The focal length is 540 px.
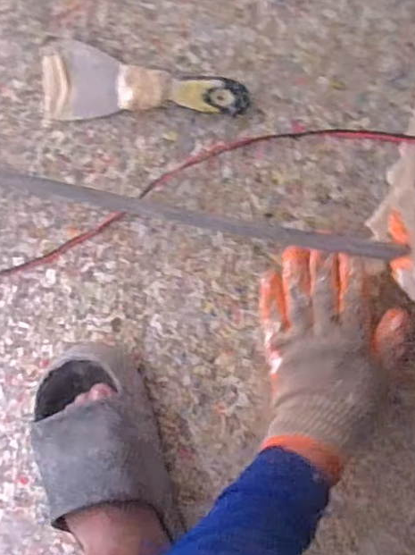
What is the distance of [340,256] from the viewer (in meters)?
0.450

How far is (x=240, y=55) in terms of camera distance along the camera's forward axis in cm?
51.2

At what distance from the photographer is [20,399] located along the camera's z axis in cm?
56.4

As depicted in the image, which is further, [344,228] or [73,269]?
[73,269]

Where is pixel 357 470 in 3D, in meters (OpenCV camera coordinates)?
(0.143, 0.183, 0.496)

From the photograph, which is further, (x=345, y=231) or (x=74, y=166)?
(x=74, y=166)

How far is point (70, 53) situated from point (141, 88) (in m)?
0.072

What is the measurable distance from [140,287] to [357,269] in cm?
21.0

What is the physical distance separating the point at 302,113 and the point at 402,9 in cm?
11.9

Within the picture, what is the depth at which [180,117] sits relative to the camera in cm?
52.2

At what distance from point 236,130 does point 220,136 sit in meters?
0.016

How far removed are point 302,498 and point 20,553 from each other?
368mm

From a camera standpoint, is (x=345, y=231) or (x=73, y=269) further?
(x=73, y=269)

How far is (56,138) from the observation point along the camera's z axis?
548 mm

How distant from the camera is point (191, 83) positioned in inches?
19.09

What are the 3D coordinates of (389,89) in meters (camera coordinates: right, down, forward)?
(0.160, -0.163, 0.482)

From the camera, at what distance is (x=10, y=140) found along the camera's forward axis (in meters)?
0.554

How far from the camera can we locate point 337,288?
1.470 ft

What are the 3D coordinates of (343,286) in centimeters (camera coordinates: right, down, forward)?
(11.3, 0.8, 44.6)

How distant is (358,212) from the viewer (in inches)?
19.29

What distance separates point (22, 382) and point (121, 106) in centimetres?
28.7
